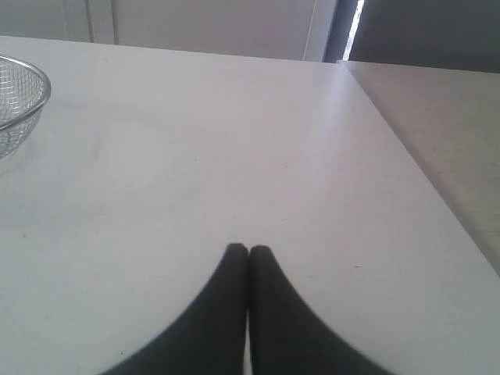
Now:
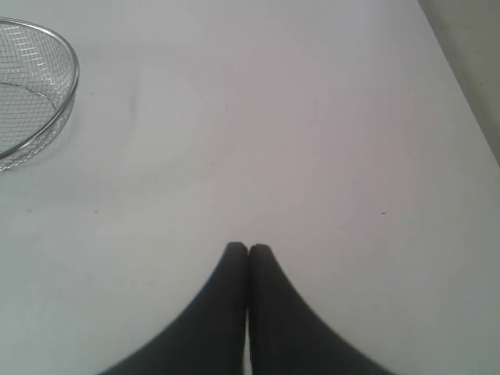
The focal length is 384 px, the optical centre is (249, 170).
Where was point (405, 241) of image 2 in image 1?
[379, 295]
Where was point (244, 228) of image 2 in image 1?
[199, 265]
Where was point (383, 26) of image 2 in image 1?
[348, 121]
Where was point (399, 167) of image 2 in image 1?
[369, 226]
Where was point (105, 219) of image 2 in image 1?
[36, 242]
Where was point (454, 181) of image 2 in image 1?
[425, 244]
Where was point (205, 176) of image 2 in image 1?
[163, 213]
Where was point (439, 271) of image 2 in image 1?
[419, 328]
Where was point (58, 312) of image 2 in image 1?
out of view
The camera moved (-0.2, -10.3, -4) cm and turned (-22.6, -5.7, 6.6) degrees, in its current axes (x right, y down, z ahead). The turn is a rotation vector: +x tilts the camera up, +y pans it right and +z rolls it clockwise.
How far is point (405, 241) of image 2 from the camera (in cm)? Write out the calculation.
Match in image 1: (379, 295)
Lens distortion: small
With the camera's turn undone = (379, 295) rotated by (22.6, 5.7, -6.6) degrees = (422, 123)
Parallax in y = 123 - 241 = -118 px
Pixels from centre = 123 - 170 = -47 px
Depth = (focal length × move down - pixels from centre × move ahead) / parallax = (384 × (-10.3) - (-47) × (-4)) / (-118) = (-3955.2 - 188) / (-118) = -4143.2 / (-118) = 35.1 cm
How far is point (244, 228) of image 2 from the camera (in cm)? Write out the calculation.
Match in image 1: (199, 265)
Lens distortion: small
With the camera's turn undone = (199, 265) rotated by (22.6, 5.7, -6.6) degrees = (241, 114)
Parallax in y = 114 - 228 = -114 px
Pixels from centre = 114 - 170 = -56 px
Depth = (focal length × move down - pixels from centre × move ahead) / parallax = (384 × (-10.3) - (-56) × (-4)) / (-114) = (-3955.2 - 224) / (-114) = -4179.2 / (-114) = 36.7 cm
